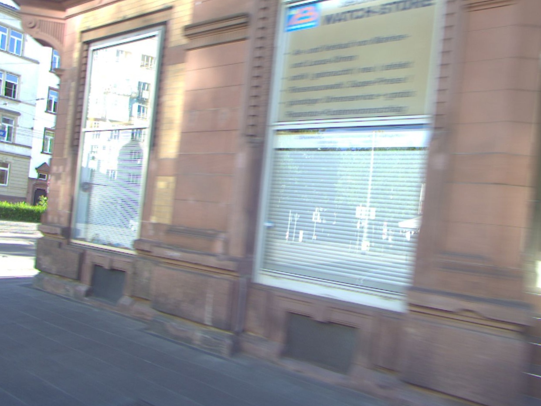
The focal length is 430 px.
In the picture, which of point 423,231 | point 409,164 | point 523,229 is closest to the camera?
point 523,229

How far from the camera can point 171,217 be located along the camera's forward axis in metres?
5.45

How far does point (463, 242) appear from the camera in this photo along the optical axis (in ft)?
10.8

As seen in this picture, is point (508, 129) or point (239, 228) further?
point (239, 228)

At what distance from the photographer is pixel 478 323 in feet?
10.1

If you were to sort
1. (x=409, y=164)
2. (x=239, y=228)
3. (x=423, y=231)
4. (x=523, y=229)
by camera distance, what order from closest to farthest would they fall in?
(x=523, y=229) < (x=423, y=231) < (x=409, y=164) < (x=239, y=228)

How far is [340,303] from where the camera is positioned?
402 centimetres

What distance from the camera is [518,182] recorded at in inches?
124

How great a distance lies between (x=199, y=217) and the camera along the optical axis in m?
4.95

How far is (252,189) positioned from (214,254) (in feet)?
2.61

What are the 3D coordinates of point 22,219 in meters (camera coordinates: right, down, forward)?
(-17.10, 1.17, 30.81)

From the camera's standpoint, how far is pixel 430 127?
3.68 metres

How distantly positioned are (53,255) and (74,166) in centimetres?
140

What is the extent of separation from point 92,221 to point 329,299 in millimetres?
4686

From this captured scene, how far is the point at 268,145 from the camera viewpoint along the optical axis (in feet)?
15.6

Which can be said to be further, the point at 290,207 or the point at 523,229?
the point at 290,207

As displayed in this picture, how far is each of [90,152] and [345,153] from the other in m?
4.75

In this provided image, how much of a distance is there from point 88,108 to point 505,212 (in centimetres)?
637

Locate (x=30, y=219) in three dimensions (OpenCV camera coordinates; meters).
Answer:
(-16.73, 1.13, 31.05)

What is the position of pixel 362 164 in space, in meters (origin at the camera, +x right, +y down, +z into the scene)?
(0.89, -0.35, 4.16)

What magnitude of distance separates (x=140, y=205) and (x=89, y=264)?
49.1 inches

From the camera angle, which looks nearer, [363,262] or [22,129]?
[363,262]

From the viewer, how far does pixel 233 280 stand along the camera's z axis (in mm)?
4506
